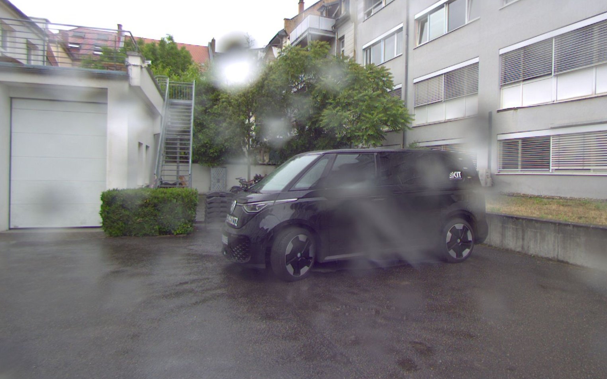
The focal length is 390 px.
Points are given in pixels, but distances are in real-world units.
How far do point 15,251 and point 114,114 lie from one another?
14.3 ft

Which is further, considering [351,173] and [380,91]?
[380,91]

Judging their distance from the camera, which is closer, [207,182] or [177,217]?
[177,217]

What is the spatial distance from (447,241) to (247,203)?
11.0 feet

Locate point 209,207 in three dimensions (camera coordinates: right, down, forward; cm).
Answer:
(-228, 41, 964)

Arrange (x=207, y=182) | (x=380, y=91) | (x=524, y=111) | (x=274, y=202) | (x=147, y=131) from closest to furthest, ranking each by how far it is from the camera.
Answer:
(x=274, y=202), (x=524, y=111), (x=147, y=131), (x=380, y=91), (x=207, y=182)

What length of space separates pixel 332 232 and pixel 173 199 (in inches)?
194

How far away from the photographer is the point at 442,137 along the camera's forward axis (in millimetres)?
17185

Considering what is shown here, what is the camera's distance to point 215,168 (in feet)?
71.1

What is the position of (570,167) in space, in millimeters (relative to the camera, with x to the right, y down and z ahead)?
(8321, -662, 11986)

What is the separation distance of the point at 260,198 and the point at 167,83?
18144 millimetres

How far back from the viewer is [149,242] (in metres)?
8.98

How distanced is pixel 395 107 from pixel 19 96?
1331cm

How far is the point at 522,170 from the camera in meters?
13.4

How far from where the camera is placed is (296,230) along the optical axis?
18.6 feet

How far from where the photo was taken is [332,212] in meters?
5.82

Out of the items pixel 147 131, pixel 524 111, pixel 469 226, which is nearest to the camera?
pixel 469 226

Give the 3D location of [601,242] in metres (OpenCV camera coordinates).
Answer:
(4.62, 0.79, 5.99)

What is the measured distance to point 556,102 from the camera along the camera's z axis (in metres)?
12.2

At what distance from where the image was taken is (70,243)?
11.0m

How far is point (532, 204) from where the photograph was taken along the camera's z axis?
29.1 ft

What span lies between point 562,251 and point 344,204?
3894mm

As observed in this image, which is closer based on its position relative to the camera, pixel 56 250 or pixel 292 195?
pixel 292 195
